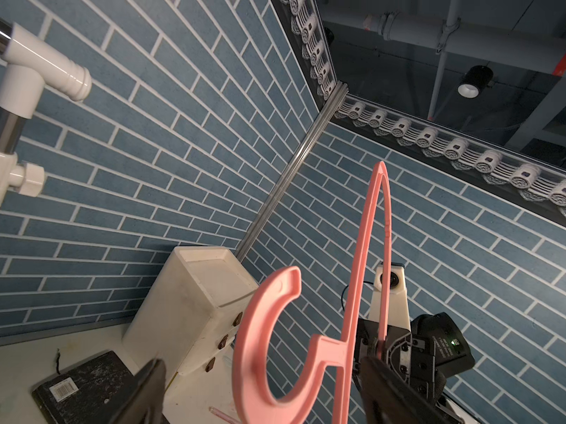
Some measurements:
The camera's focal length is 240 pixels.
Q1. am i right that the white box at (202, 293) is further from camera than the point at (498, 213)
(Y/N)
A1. N

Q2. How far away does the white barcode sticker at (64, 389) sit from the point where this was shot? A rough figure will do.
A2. 15 inches

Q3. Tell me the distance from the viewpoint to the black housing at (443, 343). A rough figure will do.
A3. 13 inches

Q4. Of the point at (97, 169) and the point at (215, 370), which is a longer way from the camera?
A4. The point at (215, 370)

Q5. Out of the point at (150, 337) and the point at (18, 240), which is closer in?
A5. The point at (18, 240)

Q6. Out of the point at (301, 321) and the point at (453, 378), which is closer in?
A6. The point at (453, 378)

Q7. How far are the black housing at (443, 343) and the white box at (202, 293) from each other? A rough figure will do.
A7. 17 inches

